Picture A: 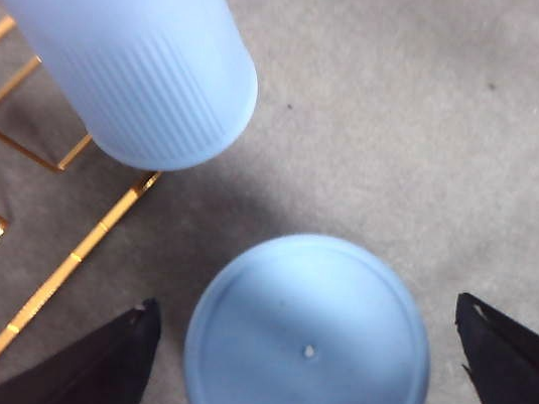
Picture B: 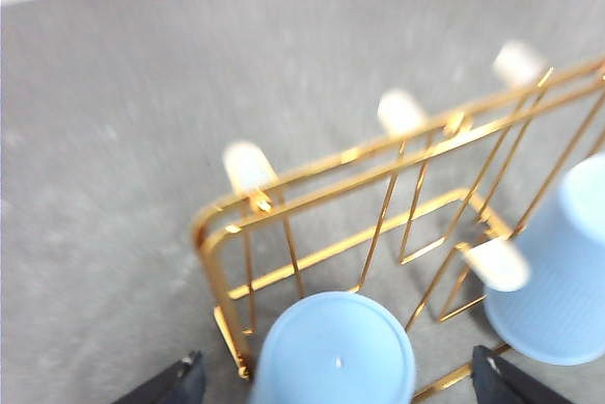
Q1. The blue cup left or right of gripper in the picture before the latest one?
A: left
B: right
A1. A

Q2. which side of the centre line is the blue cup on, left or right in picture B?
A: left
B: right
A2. B

